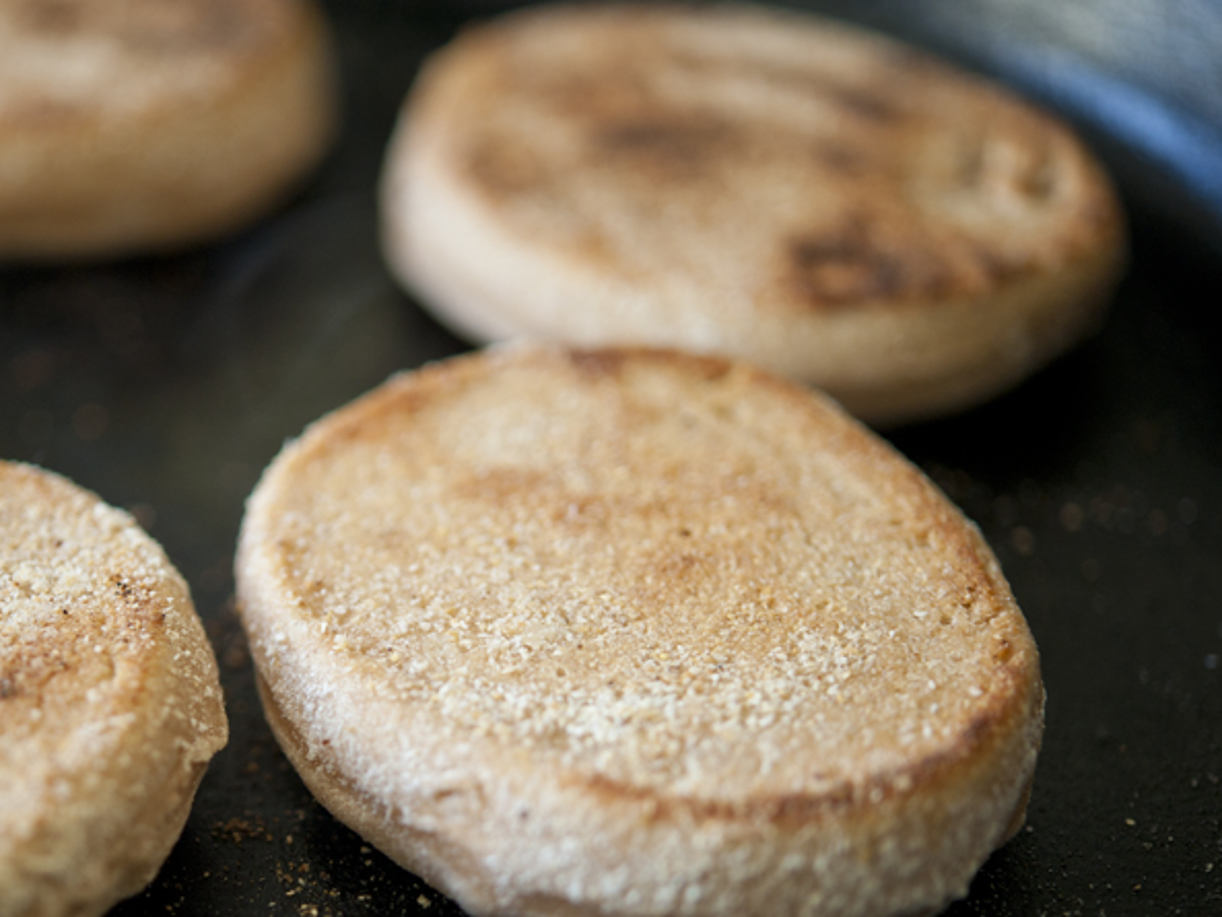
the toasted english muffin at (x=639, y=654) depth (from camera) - 9 inches
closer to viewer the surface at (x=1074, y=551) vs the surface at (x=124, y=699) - the surface at (x=124, y=699)
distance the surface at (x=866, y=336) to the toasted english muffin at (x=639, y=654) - 3 inches
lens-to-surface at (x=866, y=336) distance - 11 inches
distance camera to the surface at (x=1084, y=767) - 10 inches
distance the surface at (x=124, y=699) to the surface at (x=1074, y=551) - 5 inches
